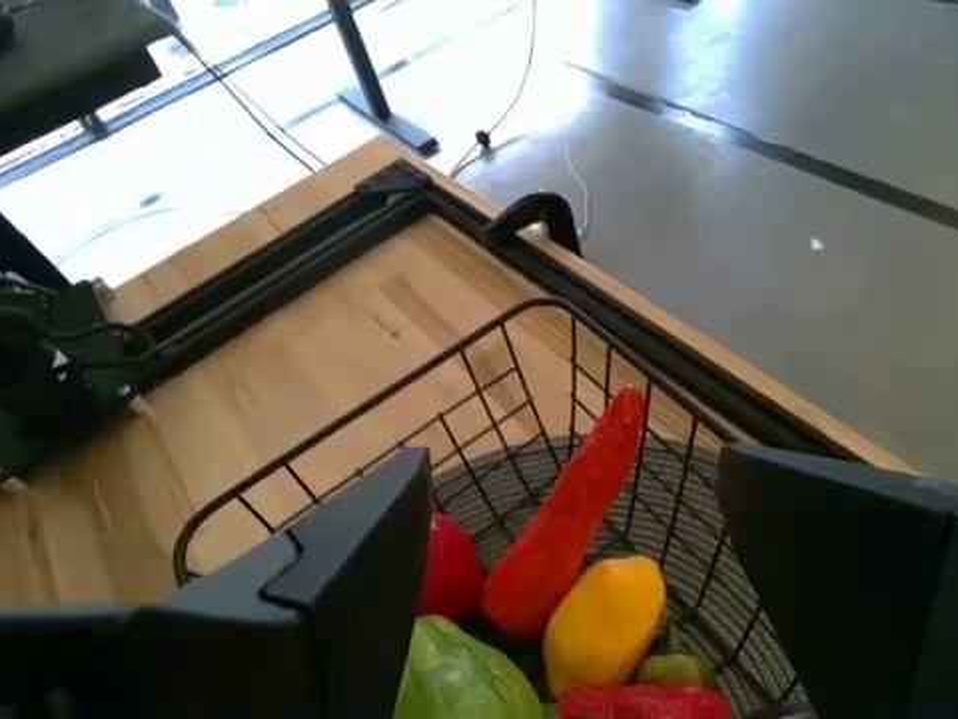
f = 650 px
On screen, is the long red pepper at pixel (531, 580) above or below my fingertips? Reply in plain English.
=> In the 2D image, the long red pepper at pixel (531, 580) is below the fingertips.
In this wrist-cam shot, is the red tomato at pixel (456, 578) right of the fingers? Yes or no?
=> No
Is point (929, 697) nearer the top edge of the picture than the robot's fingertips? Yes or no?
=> No.
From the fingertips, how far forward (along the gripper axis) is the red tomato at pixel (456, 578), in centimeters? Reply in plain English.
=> Moving straight along its axis, the tool tip reaches the level of the red tomato at pixel (456, 578) after 18.0 cm.
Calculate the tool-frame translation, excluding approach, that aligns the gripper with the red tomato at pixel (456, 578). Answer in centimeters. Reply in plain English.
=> The in-plane displacement from the gripper axis to the red tomato at pixel (456, 578) amounts to 4.4 cm to the left and 16.8 cm down.
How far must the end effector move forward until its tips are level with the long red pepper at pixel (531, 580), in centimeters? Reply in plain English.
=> The along-axis distance from the fingertips to the long red pepper at pixel (531, 580) works out to 16.8 cm.
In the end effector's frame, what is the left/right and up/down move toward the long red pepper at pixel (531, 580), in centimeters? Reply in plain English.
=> In the gripper's frame, pointing the fingers straight at the long red pepper at pixel (531, 580) calls for a shift of 0.5 cm to the left and 16.0 cm down.
